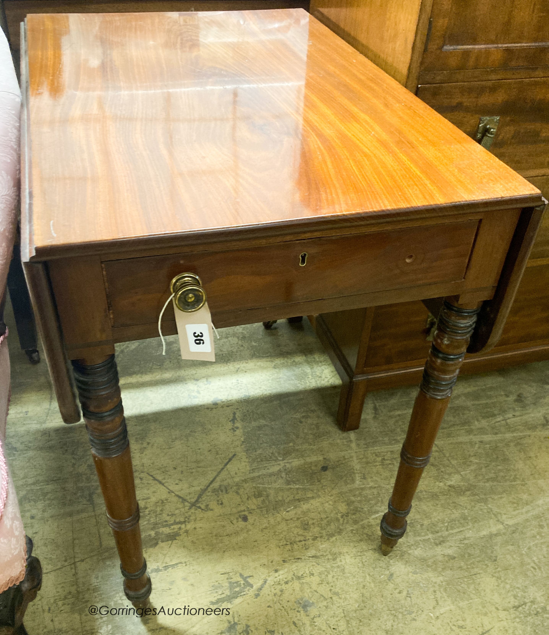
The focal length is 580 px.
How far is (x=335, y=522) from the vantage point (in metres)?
1.33

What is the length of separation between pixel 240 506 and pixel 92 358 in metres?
0.71

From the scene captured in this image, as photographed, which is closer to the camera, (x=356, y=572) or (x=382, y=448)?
(x=356, y=572)

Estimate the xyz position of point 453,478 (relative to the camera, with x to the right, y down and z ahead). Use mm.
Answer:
(445, 400, 1444)

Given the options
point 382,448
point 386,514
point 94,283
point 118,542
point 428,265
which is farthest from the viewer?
point 382,448

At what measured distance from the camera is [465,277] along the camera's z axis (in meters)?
0.88

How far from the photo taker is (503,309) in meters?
0.92

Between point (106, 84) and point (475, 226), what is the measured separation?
2.34ft

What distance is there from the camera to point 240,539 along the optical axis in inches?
50.7

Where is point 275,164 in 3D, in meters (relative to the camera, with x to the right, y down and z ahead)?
(0.00, -0.22, 0.84)

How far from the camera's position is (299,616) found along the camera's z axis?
1.15m

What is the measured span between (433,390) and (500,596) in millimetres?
511

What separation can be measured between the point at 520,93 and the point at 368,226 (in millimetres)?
623

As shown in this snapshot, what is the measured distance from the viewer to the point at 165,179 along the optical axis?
80cm

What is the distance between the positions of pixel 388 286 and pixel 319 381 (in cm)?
87

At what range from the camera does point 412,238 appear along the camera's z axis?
0.82 meters

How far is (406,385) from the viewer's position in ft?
5.26

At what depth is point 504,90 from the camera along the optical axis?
1.15 metres

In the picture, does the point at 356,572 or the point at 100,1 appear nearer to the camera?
the point at 356,572

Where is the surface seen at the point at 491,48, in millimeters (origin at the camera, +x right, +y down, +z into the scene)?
(408, -508, 1092)

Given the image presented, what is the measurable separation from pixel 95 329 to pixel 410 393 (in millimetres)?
1139

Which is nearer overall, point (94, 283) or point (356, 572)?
point (94, 283)

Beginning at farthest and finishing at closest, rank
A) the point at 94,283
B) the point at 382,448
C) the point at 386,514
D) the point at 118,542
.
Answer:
the point at 382,448 > the point at 386,514 > the point at 118,542 > the point at 94,283
